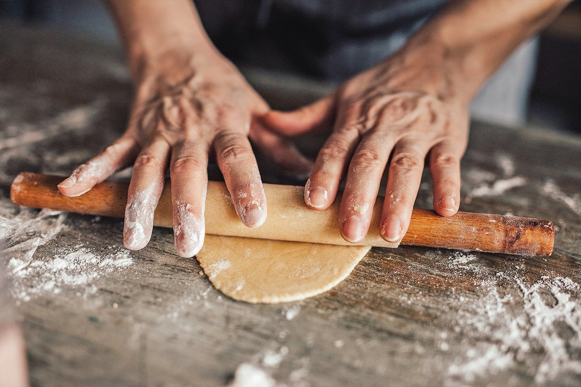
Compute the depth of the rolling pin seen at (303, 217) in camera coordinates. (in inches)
Around 11 inches.
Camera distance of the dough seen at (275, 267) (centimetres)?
Around 28 centimetres.
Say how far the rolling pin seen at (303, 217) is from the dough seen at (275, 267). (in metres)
Around 0.03 metres.
